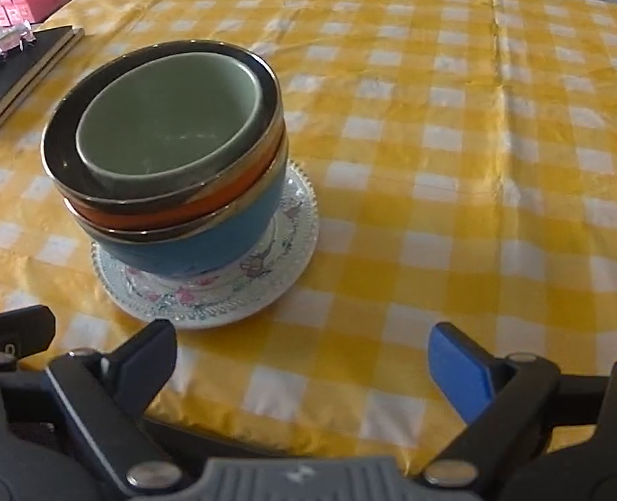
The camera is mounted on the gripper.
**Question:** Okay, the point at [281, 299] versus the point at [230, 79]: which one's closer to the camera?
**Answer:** point at [230, 79]

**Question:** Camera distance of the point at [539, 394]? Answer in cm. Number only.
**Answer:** 8.0

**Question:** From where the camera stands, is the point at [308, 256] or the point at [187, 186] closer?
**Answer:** point at [187, 186]

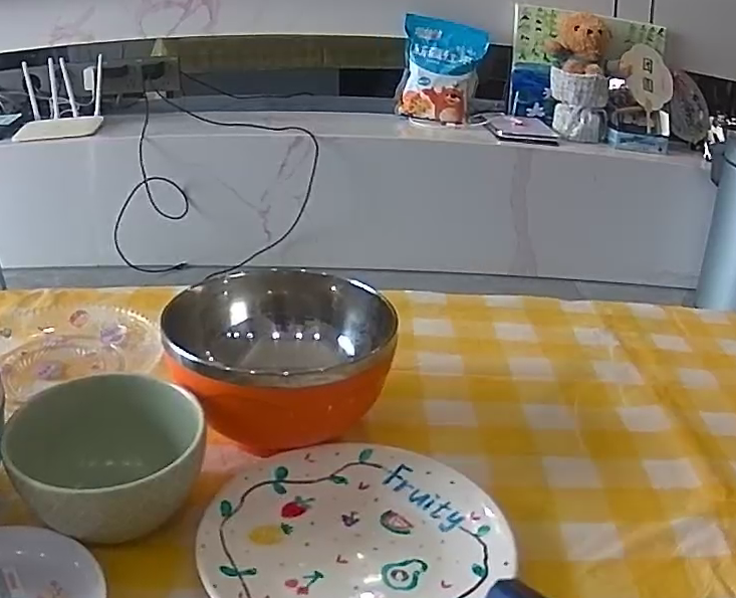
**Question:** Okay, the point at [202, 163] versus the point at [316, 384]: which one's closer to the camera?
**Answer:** point at [316, 384]

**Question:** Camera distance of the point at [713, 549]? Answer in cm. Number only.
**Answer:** 35.3

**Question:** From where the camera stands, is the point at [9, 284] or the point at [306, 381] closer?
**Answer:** point at [306, 381]

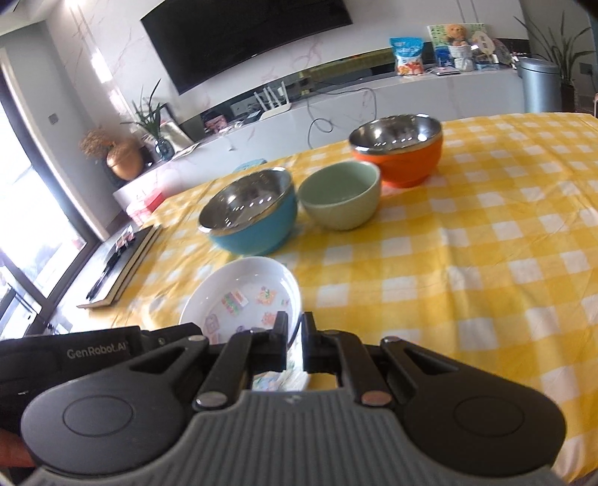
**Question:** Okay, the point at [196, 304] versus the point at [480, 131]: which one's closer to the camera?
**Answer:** point at [196, 304]

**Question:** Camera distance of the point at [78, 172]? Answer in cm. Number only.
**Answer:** 186.6

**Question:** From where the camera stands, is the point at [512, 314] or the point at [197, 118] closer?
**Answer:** point at [512, 314]

